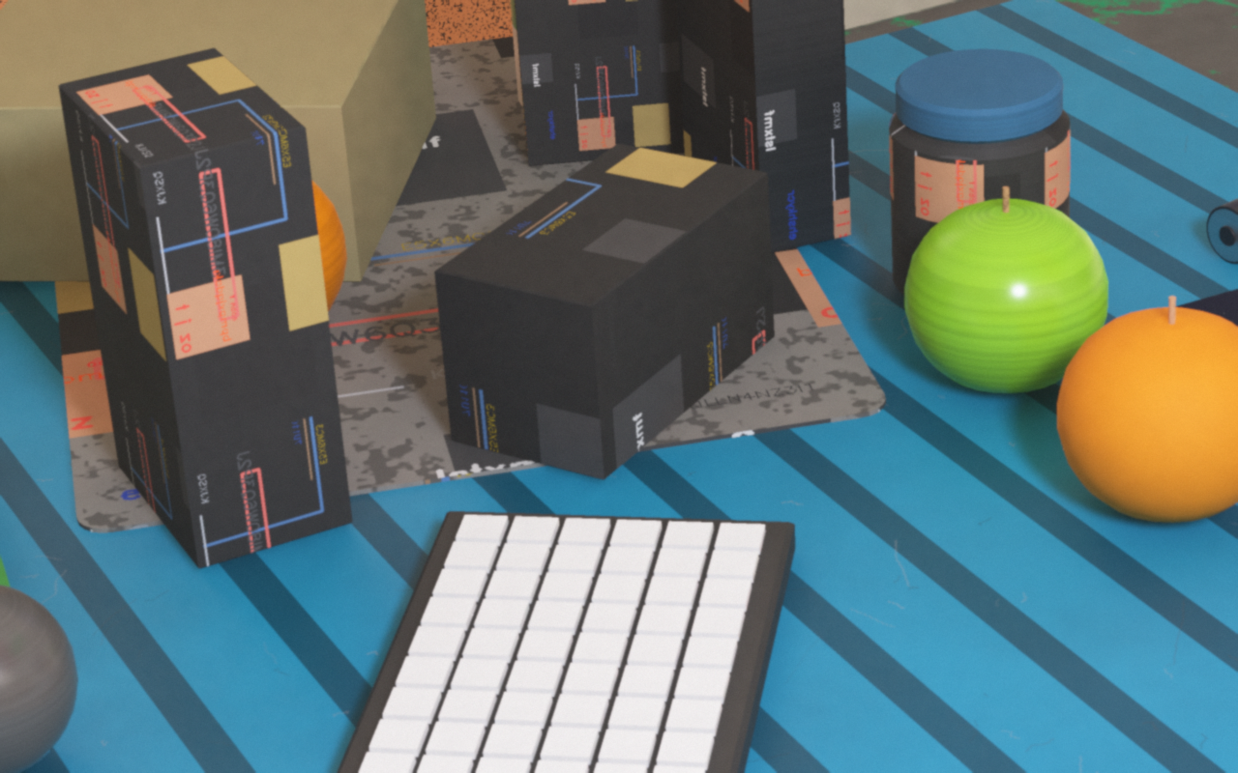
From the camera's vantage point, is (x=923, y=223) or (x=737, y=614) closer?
(x=737, y=614)

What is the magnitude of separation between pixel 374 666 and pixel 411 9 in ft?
1.503

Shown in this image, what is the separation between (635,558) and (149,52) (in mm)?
409

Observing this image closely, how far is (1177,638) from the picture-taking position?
42.11 inches

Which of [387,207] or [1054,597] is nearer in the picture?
[1054,597]

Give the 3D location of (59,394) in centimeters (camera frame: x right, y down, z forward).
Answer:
(-23.1, 0.3, 128.3)

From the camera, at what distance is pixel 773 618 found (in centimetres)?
107.6

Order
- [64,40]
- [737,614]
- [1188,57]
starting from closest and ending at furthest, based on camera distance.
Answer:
[737,614]
[64,40]
[1188,57]

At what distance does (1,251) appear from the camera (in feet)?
4.496

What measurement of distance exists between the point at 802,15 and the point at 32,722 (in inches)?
18.97

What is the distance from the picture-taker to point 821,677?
106.2 cm

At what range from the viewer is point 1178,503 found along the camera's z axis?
3.633ft

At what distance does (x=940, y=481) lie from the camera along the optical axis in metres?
1.174

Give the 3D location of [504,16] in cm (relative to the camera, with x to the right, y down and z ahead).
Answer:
(-6.8, -22.0, 184.6)

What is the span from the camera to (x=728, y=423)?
1.221 metres

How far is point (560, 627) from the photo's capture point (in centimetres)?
106.9

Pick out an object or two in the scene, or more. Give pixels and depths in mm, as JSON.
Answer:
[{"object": "box", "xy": [606, 308], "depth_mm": 1161}]

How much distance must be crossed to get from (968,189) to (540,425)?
0.206 m
